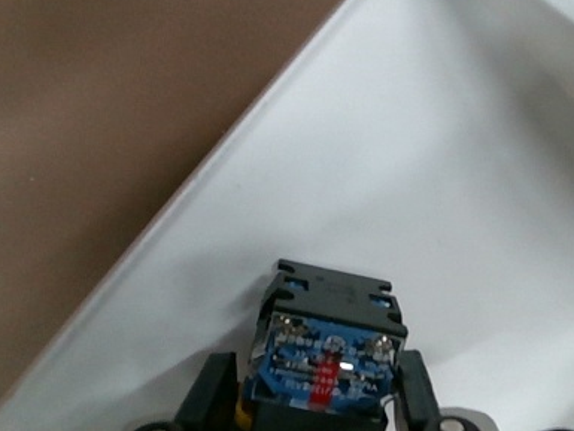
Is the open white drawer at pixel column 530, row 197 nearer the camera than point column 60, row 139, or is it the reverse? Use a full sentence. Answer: The open white drawer at pixel column 530, row 197 and point column 60, row 139 differ in depth, and the closer of them is the open white drawer at pixel column 530, row 197.
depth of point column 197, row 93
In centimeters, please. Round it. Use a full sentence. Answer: In this image, the depth of point column 197, row 93 is roughly 29 cm.
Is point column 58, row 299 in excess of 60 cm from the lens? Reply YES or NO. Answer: NO
